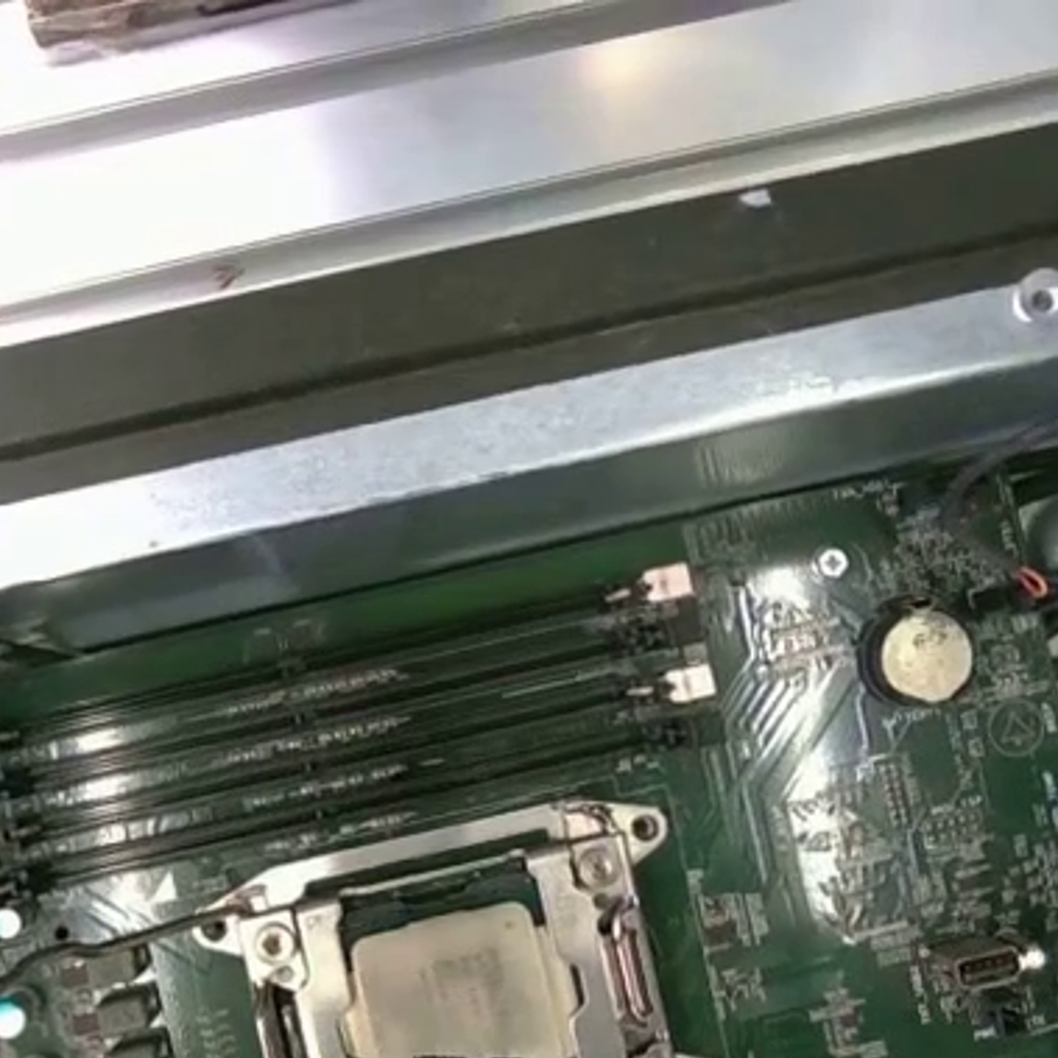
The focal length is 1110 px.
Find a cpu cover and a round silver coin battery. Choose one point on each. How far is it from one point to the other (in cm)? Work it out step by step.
Cpu cover: pixel (629, 984), depth ≈ 23.1 cm
Round silver coin battery: pixel (914, 651), depth ≈ 23.3 cm
Gap across the image ≈ 9.2 cm
Depth gap = 23.3 - 23.1 = 0.2 cm
Total distance = sqrt(gap across the image^2 + depth gap^2) = sqrt(9.2^2 + 0.2^2) = 9.2 cm
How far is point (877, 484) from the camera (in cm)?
23.9
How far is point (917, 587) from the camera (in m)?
0.240
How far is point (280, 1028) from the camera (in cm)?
23.2
